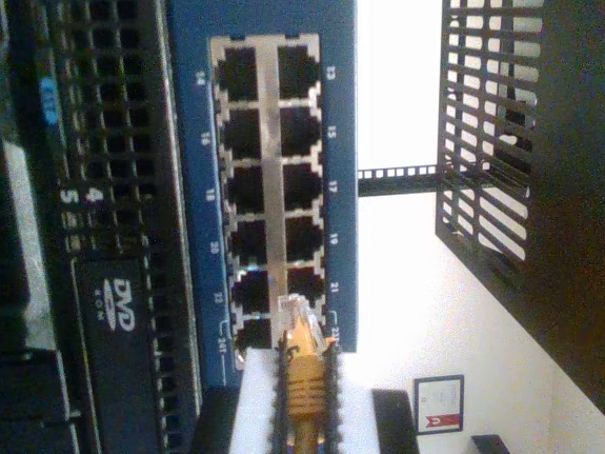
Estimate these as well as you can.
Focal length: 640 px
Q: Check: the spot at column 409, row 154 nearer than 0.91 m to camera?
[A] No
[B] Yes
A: [A]
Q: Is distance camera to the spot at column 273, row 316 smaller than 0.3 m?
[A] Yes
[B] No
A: [A]
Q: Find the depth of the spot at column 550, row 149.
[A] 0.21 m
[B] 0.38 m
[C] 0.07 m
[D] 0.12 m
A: [B]
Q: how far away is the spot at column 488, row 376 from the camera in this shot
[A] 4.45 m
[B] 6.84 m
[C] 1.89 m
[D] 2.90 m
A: [D]
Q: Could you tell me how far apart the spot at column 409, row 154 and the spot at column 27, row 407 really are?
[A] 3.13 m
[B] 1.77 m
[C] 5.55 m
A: [B]
